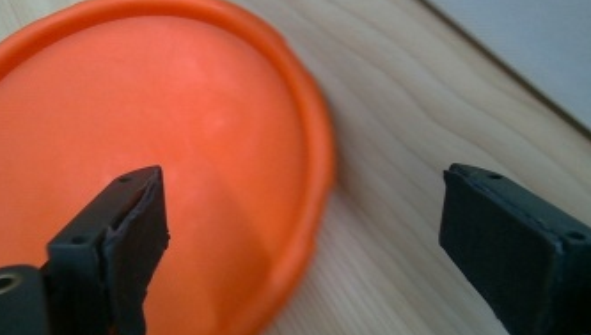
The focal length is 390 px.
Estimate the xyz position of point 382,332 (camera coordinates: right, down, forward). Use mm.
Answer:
(27, 51, 121)

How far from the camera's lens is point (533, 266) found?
68mm

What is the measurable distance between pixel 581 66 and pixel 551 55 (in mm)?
10

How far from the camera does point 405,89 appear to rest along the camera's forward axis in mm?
151

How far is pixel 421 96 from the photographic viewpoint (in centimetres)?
14.9

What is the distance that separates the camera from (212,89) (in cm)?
15.3

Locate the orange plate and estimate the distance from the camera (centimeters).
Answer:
(116, 140), 14.8 centimeters

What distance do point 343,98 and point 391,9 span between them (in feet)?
0.157

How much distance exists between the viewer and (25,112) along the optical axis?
15.3 cm

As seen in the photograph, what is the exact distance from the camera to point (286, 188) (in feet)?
0.449

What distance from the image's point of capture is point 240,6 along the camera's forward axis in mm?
172

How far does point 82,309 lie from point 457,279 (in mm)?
108

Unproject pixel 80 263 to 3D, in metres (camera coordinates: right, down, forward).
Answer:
(-0.034, 0.015, 0.060)

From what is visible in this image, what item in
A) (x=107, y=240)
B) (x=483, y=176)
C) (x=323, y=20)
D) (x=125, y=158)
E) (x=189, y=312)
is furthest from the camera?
(x=323, y=20)

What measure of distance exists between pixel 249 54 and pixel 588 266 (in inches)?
5.07

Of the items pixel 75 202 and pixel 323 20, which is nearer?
pixel 75 202

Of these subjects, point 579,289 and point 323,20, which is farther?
point 323,20

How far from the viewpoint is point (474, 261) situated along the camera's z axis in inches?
3.27
